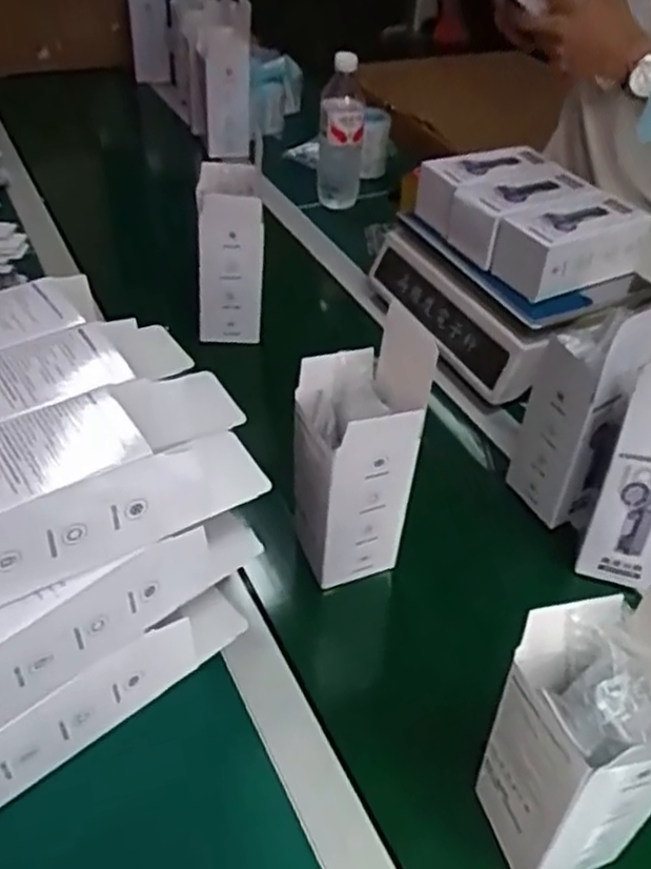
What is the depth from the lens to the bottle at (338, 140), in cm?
114.8
